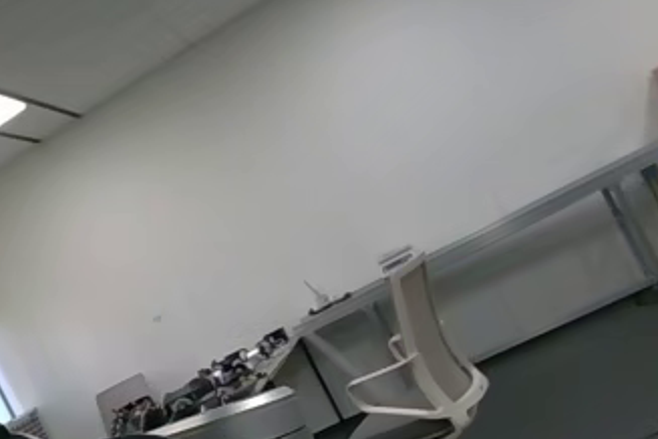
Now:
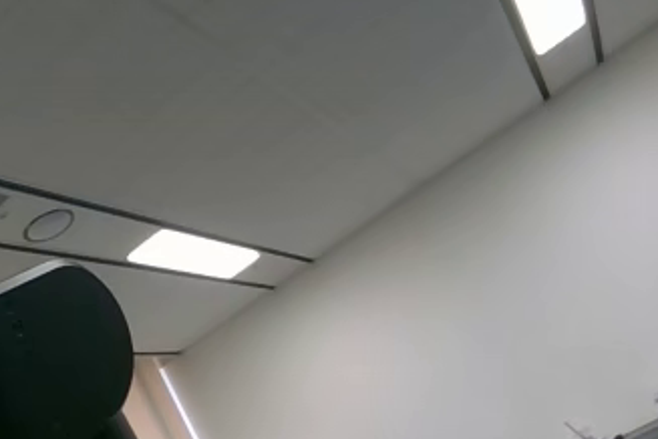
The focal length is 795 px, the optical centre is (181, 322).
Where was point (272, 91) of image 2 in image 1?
out of view
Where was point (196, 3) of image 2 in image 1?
out of view
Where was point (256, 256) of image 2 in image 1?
[22, 107]
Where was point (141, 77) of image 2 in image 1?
out of view
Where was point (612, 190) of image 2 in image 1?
[360, 67]
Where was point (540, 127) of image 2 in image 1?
out of view
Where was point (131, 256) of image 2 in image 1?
out of view
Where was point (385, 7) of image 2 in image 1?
out of view
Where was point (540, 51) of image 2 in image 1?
out of view
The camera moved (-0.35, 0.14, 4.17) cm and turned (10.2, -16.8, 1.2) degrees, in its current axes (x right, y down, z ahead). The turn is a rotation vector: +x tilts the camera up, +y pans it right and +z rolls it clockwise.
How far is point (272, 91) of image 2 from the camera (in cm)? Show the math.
Same point in image 1: out of view, so can't triangulate
Depth ≈ 334.1 cm
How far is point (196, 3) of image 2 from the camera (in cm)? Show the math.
Same point in image 1: out of view, so can't triangulate
Depth ≈ 262.7 cm
